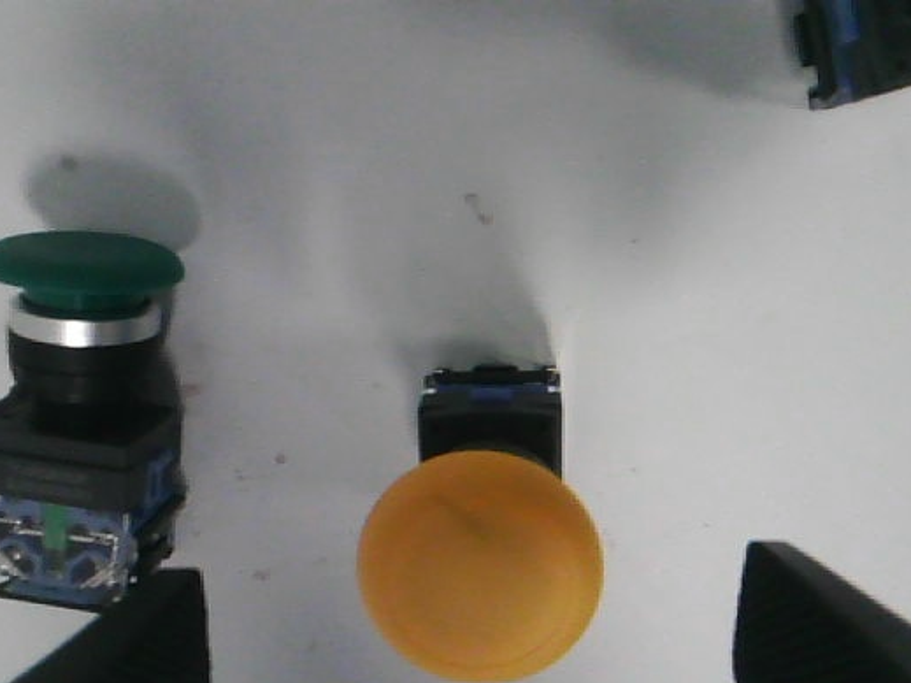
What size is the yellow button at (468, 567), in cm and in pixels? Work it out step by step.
True size ≈ 3.8 cm
Opposite edges: (358, 567), (602, 567)
Size in the image = 602 − 358 = 244 px
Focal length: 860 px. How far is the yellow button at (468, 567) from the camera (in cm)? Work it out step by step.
Depth = focal length × true size ÷ size in the image = 860 × 3.8 ÷ 244 = 13.4 cm
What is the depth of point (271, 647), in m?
0.23
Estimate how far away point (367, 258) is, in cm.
20.4
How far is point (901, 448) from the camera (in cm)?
20.8
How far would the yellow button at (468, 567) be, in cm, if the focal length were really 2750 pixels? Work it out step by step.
Depth = focal length × true size ÷ size in the image = 2750 × 3.8 ÷ 244 = 42.8 cm
